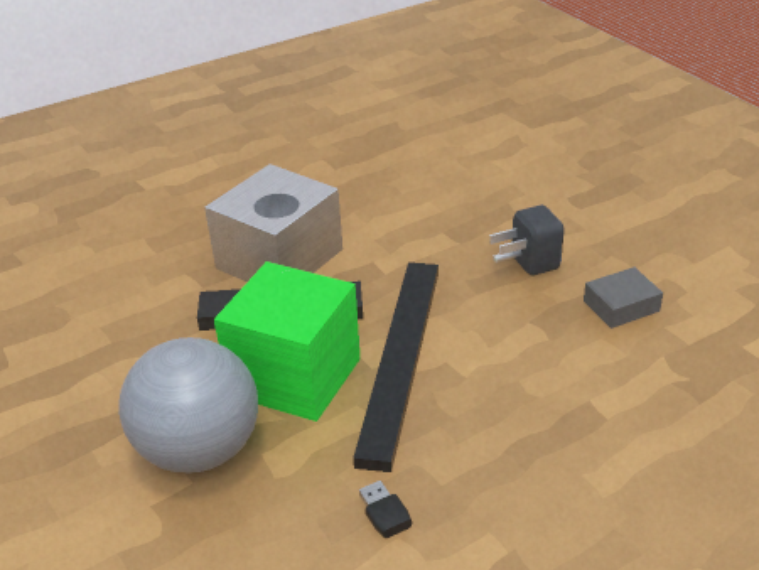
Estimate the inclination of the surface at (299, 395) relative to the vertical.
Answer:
0°
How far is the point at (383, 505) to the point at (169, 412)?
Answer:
4.3 in
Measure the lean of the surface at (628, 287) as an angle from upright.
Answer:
90°
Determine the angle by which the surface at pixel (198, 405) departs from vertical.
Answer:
40°
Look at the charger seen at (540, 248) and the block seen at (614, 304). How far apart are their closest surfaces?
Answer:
1.3 in
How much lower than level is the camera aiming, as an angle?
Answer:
37°
